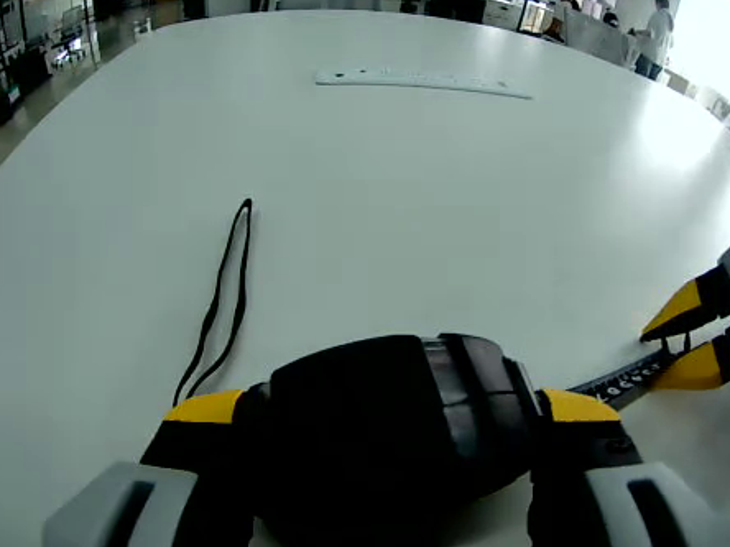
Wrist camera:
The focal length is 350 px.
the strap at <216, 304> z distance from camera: 6 inches
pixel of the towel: not in this picture
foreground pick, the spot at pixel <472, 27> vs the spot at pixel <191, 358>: the spot at pixel <191, 358>
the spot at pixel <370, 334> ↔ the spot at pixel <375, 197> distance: 4 inches
